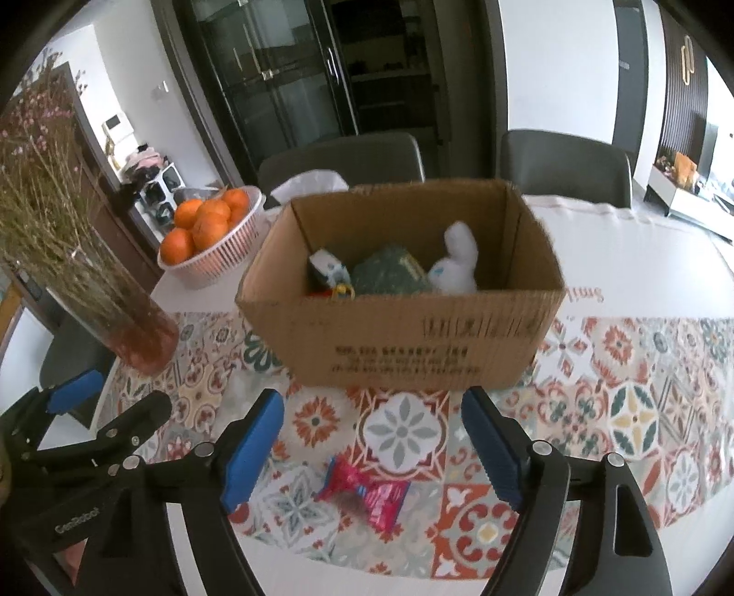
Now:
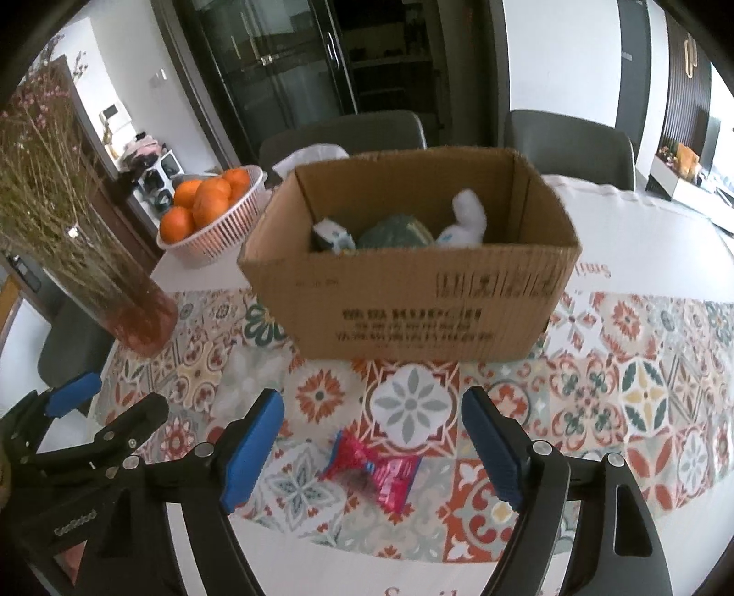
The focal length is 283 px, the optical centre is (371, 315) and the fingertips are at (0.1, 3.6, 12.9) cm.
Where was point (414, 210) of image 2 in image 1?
[407, 241]
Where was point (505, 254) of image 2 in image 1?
[489, 301]
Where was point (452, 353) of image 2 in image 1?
[441, 383]
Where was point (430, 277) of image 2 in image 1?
[417, 321]
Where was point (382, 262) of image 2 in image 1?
[371, 309]
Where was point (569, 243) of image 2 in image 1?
[554, 285]
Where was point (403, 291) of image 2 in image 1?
[391, 332]
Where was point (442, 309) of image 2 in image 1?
[429, 347]
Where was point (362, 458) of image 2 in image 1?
[355, 482]
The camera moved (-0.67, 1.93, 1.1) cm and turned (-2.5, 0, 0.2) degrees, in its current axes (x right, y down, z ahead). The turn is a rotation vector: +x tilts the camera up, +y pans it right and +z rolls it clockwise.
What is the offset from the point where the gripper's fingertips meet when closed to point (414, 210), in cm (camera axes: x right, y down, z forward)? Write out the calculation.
Match in image 1: (407, 241)
Lens distortion: too large to triangulate
Depth by eye ≈ 28.7 cm
Right of the camera ≈ 4.6 cm
Down from the camera ≈ -11.3 cm
Offset = (right, down, depth) − fingertips = (4.6, -11.3, 28.7) − (0.1, 3.6, 12.9) = (4.5, -14.9, 15.8) cm
Is that point where the fingertips would close? no
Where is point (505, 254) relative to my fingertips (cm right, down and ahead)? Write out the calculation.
Match in image 1: (489, 301)
Lens distortion: too large to triangulate
Depth by eye ≈ 14.4 cm
Right of the camera ≈ 7.5 cm
Down from the camera ≈ -3.4 cm
Offset = (right, down, depth) − fingertips = (7.5, -3.4, 14.4) − (0.1, 3.6, 12.9) = (7.4, -7.0, 1.5) cm
Is that point where the fingertips would close? no
